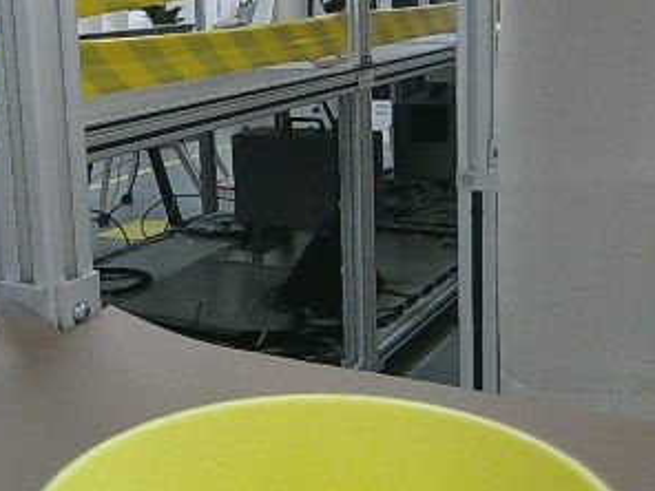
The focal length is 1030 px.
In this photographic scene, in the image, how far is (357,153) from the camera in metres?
2.369

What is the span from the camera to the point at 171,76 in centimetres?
168.7

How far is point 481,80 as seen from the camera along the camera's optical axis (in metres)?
0.983

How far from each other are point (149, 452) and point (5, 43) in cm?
31.8

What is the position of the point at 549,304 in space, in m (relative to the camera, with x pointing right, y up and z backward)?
(0.203, -0.053, -0.982)

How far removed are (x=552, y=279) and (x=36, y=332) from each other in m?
0.622

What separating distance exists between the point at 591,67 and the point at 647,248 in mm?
168

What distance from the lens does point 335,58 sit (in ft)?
7.466

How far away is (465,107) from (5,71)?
0.629 m

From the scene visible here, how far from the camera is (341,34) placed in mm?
2302

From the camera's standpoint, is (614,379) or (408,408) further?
(614,379)

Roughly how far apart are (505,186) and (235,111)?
0.916 m

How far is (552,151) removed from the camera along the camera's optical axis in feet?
3.132

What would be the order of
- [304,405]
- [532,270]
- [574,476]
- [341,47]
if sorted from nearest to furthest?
[574,476] → [304,405] → [532,270] → [341,47]

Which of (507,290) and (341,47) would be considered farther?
(341,47)

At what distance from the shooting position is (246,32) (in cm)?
191.4

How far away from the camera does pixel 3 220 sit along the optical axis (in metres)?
0.450

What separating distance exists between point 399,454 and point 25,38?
0.318m

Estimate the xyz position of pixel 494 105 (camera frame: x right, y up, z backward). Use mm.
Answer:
(157, 133, -984)

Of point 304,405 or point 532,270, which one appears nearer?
point 304,405

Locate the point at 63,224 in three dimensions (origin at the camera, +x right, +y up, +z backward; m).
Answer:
(-0.117, 0.009, -0.448)

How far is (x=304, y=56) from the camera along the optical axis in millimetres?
2141

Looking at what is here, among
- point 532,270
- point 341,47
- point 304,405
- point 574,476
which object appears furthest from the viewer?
point 341,47
